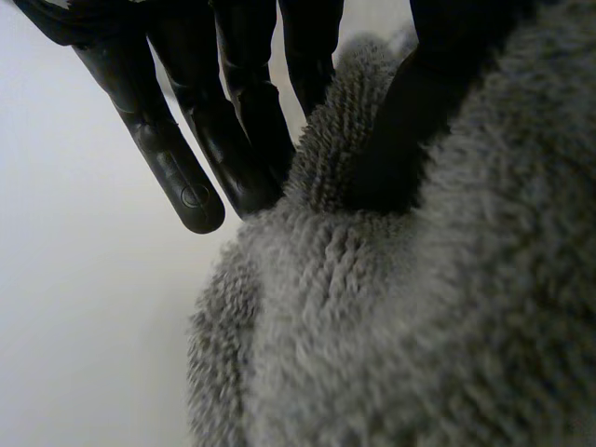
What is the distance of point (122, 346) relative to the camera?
1.240ft

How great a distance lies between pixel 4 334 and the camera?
370mm

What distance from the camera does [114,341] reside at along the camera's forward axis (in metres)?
0.377

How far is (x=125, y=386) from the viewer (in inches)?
14.84

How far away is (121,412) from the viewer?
37.5 cm

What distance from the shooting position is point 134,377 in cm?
37.8

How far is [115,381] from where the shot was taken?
376 mm

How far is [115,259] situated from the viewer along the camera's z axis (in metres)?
0.380
